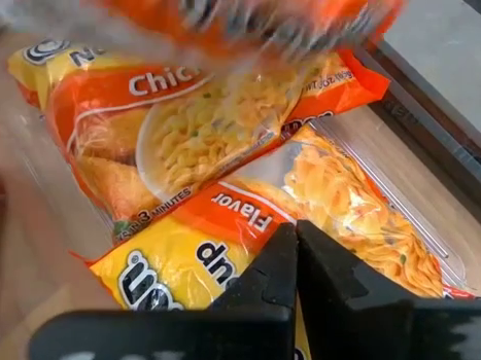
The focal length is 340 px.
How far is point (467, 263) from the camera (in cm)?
15.7
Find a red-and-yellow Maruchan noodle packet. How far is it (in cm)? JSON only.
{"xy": [170, 271], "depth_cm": 11.5}
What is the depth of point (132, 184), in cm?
12.3
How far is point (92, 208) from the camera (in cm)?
15.7
